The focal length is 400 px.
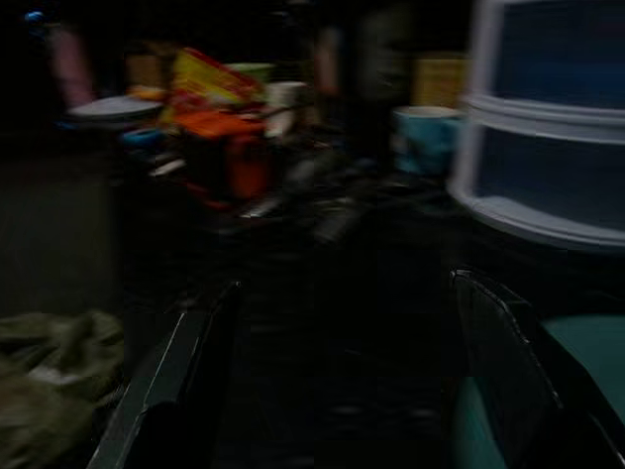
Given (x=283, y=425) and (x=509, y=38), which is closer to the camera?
(x=283, y=425)

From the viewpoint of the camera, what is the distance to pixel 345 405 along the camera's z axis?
25.7 cm

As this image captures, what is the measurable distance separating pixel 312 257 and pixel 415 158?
276 mm

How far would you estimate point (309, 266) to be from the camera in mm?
399

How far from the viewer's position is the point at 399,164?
24.50 inches

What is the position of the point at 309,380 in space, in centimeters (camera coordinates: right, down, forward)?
(-0.2, 10.1, 27.6)

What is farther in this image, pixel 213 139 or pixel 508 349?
pixel 213 139

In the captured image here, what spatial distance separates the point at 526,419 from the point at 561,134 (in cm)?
38.4

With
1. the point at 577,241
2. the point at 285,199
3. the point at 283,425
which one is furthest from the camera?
the point at 285,199

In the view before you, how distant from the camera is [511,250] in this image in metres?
0.425

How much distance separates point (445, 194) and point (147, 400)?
1.672 ft

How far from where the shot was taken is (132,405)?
0.067 meters

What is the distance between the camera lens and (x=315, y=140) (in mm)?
716

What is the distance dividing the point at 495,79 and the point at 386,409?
1.128ft

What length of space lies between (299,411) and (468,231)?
30.0 centimetres

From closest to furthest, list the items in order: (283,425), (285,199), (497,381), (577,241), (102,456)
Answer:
(102,456)
(497,381)
(283,425)
(577,241)
(285,199)

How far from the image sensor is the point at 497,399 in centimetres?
8.5

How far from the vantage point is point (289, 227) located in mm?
470

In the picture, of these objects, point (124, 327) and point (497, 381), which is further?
point (124, 327)

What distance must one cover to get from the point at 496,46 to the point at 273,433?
1.326 feet

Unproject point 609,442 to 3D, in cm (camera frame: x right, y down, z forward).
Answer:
(4.5, 3.2, 6.1)

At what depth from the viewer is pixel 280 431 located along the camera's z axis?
242 millimetres

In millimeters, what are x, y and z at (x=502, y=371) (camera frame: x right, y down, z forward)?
(40, 29, 84)
